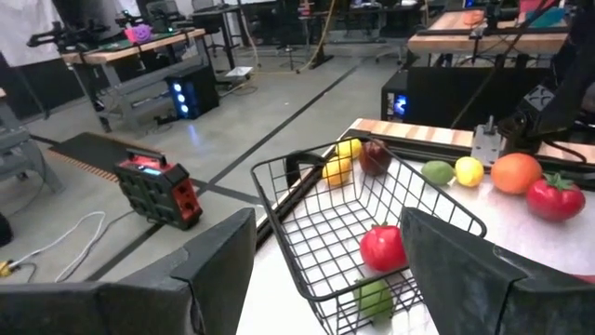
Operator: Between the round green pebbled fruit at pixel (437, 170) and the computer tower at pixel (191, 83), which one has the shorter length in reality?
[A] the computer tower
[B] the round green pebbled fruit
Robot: [B]
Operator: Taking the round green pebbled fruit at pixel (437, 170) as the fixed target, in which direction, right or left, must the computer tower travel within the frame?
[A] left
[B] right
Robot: [B]
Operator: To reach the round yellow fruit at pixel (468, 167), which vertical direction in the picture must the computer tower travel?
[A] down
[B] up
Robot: [A]
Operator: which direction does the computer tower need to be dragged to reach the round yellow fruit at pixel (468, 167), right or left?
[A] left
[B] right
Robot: [B]
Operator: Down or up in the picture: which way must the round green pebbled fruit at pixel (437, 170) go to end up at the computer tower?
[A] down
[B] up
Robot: [B]
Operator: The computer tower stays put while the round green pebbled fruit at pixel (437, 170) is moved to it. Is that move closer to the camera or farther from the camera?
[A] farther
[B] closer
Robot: [A]
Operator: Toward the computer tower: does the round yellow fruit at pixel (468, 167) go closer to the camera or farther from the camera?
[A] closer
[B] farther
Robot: [B]
